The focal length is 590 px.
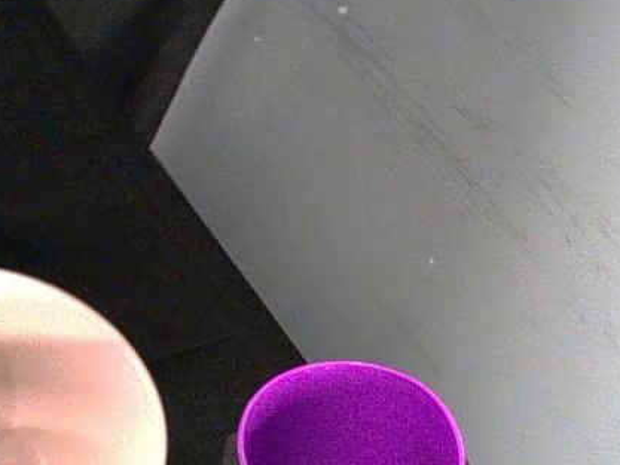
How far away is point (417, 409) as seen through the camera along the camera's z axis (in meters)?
0.152

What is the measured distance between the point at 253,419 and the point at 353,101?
67.3 cm

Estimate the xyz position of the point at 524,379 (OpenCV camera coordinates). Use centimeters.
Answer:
(25.0, 17.2, 68.3)

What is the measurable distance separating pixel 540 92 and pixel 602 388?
0.334 m

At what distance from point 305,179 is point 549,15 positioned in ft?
1.187

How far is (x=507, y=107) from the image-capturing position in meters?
0.677

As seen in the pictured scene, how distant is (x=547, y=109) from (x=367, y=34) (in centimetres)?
24.9

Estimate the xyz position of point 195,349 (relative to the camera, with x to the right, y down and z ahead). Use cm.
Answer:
(-8.0, 8.2, 40.6)

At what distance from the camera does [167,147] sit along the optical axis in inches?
37.95

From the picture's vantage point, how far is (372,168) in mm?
769

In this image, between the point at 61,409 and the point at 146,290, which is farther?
the point at 146,290

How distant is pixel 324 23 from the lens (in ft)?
2.611

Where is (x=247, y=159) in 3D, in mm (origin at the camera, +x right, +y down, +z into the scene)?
(-93, -108, 875)

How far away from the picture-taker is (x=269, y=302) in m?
0.867

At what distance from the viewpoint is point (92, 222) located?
440mm

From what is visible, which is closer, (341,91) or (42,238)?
(42,238)

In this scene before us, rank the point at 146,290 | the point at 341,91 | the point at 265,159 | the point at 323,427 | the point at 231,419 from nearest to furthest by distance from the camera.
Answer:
the point at 323,427, the point at 231,419, the point at 146,290, the point at 341,91, the point at 265,159

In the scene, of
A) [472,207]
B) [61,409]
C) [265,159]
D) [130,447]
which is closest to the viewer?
[130,447]

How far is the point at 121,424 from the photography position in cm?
25.8

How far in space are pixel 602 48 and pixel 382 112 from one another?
0.258 m

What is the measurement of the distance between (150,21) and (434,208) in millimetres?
466

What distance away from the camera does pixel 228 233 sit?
0.902m

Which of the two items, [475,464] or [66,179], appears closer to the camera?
[66,179]
